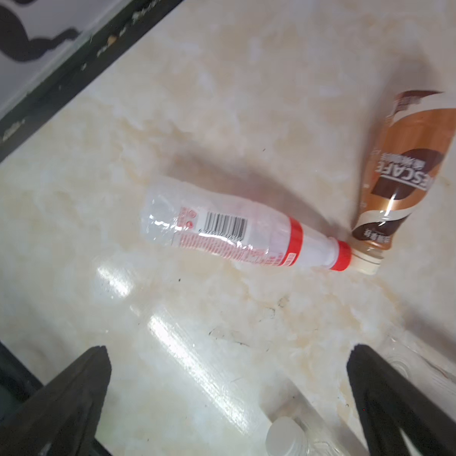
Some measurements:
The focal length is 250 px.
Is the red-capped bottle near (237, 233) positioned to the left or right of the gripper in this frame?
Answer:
I'm going with right.
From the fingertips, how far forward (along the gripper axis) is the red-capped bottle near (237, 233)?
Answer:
Approx. 129 millimetres.
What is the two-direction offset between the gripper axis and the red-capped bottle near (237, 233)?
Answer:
The gripper should go 12 millimetres to the right and 22 millimetres down.
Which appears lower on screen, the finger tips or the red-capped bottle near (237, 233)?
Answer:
The finger tips are lower in the frame.
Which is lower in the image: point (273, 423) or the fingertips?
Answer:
Point (273, 423) is lower in the image.
